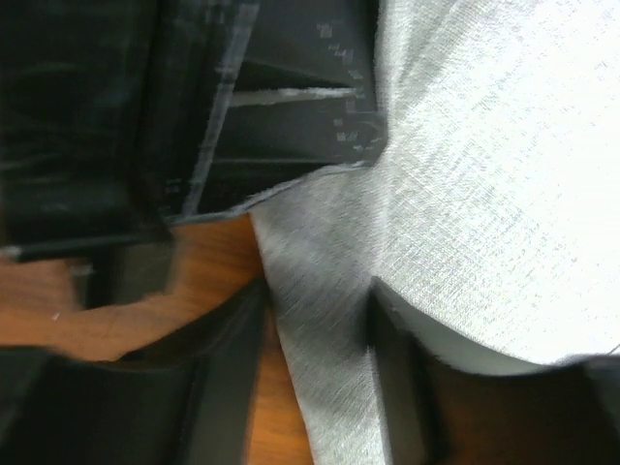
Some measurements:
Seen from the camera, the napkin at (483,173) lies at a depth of 15 cm.
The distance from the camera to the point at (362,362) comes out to 17 cm.
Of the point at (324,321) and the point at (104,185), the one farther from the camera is the point at (324,321).
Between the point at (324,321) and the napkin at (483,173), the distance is 9 cm.
